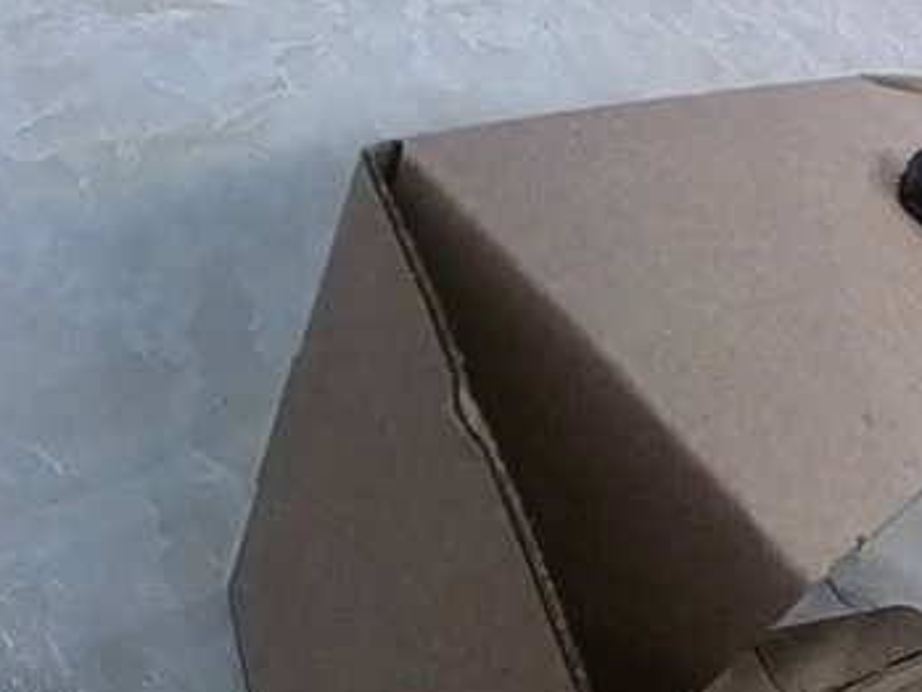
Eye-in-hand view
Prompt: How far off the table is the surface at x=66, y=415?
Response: ~0 millimeters

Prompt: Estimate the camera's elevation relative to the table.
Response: ~167 millimeters

